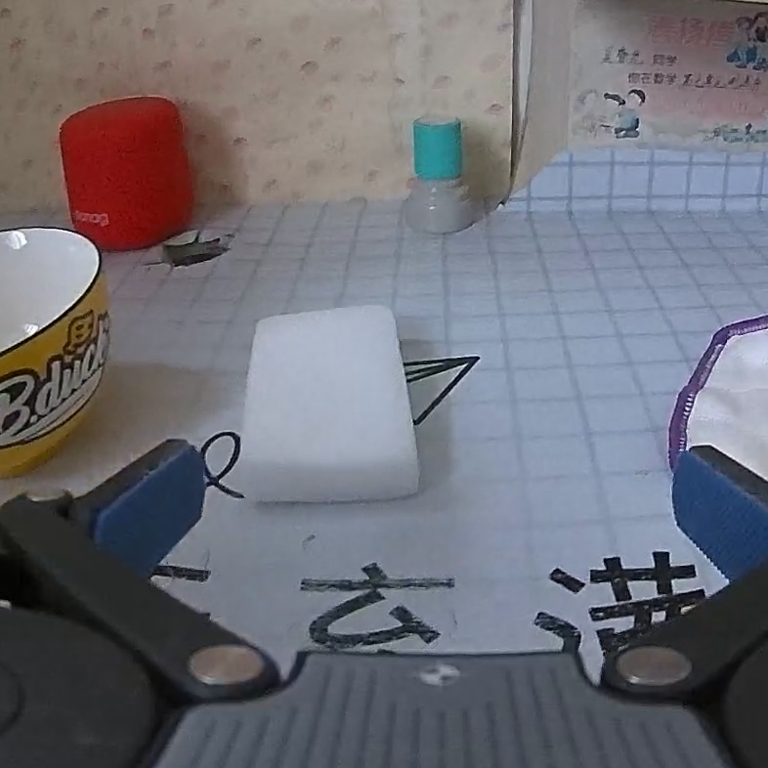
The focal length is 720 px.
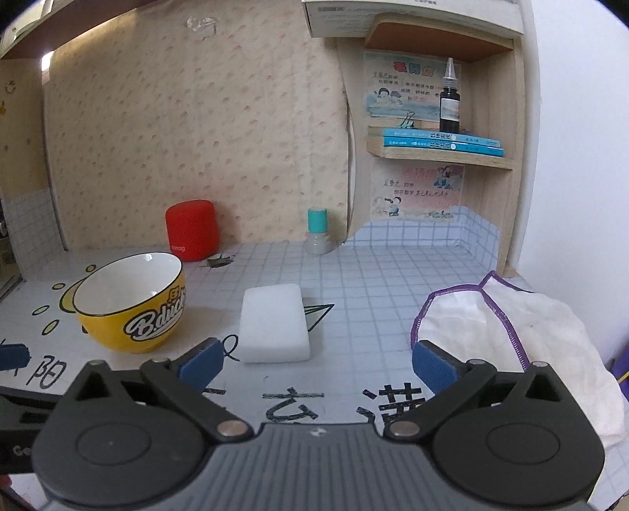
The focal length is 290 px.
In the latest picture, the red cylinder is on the left.
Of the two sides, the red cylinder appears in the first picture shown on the left.
